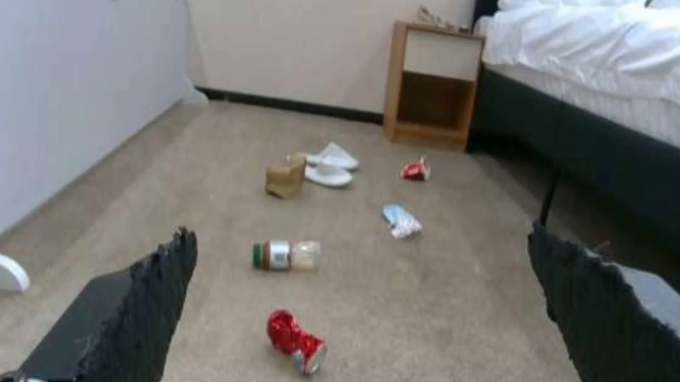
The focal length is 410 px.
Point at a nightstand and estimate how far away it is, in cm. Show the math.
Location: (434, 70)
Edges: (388, 80), (476, 92)
Apparent size = sqrt((476 - 388)**2 + (92 - 80)**2) = 89 px
True size ~ 44.3 cm
Distance from the camera = focal length * true size / apparent size = 410 * 44.3 / 89 = 204.1 cm
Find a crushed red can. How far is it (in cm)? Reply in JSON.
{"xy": [290, 340], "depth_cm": 75.8}
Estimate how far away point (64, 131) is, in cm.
114.3
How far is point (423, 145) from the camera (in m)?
2.12
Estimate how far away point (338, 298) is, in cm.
95.6
